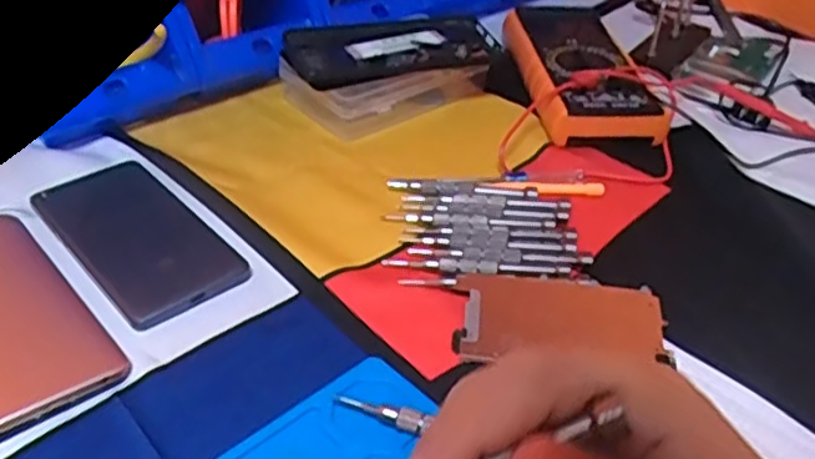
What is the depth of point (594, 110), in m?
0.599
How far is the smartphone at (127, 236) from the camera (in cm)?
44.7
